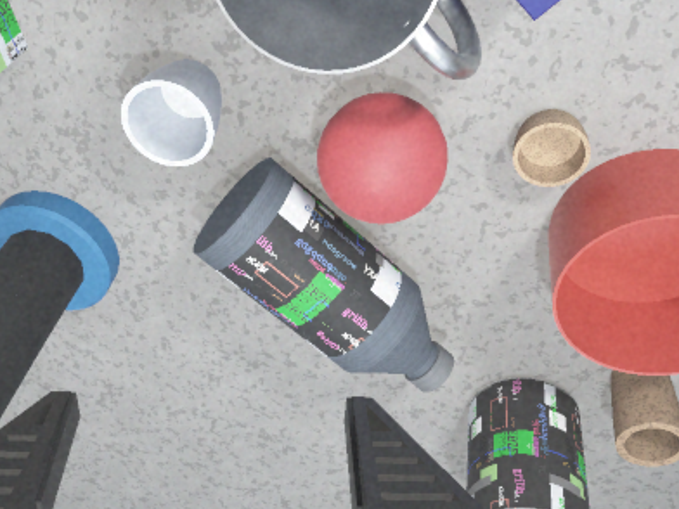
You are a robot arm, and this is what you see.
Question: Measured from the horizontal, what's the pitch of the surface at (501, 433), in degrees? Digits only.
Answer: 90

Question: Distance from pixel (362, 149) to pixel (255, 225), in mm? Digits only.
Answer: 73

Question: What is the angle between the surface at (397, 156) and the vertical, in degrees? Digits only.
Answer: 52

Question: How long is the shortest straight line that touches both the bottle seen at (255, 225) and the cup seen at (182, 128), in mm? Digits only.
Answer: 32

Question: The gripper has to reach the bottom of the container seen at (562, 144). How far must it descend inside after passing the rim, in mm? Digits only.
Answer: 14

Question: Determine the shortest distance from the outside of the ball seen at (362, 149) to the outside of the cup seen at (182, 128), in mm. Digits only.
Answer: 54

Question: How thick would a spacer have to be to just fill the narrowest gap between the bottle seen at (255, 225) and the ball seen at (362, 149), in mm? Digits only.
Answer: 16

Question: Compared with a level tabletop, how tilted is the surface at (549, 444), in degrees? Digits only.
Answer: 90

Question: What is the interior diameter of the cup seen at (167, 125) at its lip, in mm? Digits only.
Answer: 43

